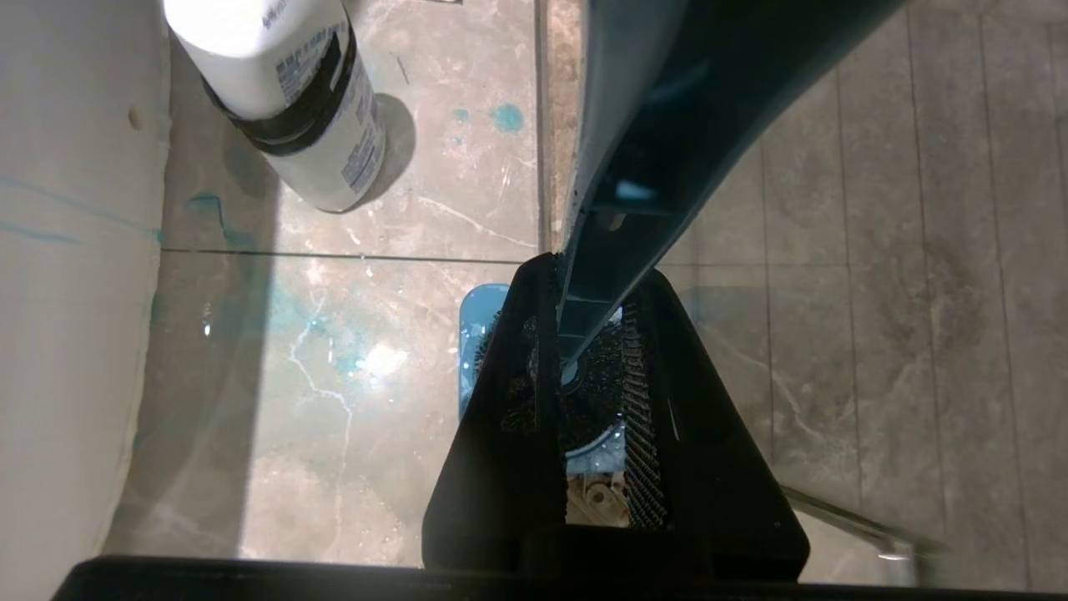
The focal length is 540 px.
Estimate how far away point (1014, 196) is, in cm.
53.3
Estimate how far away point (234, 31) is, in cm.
23.5
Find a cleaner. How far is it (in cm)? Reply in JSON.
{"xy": [269, 47], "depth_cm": 24.4}
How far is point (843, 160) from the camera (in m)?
0.51
